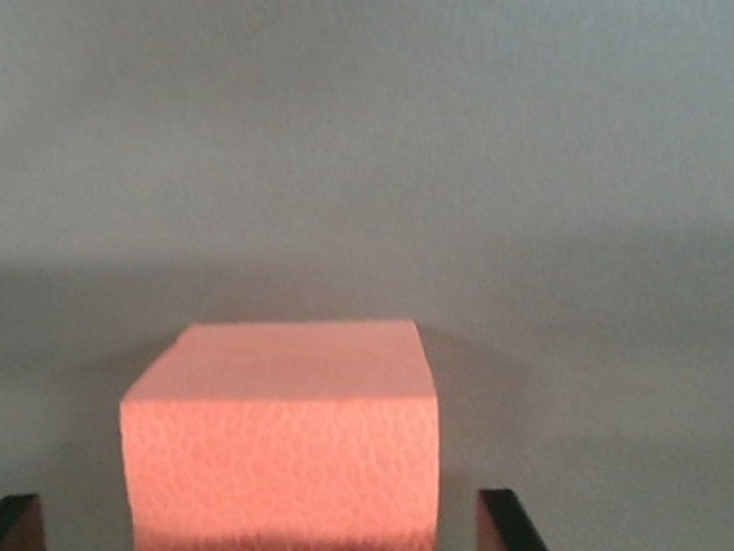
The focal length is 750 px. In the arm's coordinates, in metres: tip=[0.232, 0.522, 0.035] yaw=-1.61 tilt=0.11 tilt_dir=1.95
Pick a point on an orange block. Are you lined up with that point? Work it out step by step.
Orange block: at (280, 419)
Going straight down, the gripper lands at: (263, 501)
Gap right in the image ≈ 0.008 m
Gap up in the image ≈ 0.028 m
Image right, in the arm's axes = (cos(yaw), sin(yaw)) = (cos(-1.61), sin(-1.61)) = (-0.039, -0.999)
Image up, in the arm's axes = (-sin(yaw), cos(yaw)) = (0.999, -0.039)
Move = gap right × image right + gap up × image up = 0.008 × (-0.039, -0.999) + 0.028 × (0.999, -0.039) = (0.028, -0.009) m
Goal = tip + move = (0.232, 0.522) + (0.028, -0.009) = (0.260, 0.513) m
Length of the move = √(0.028² + (-0.009)²) = 0.029 m
Lined up (within 0.02 m)? 0.029 ≥ 0.02, so no
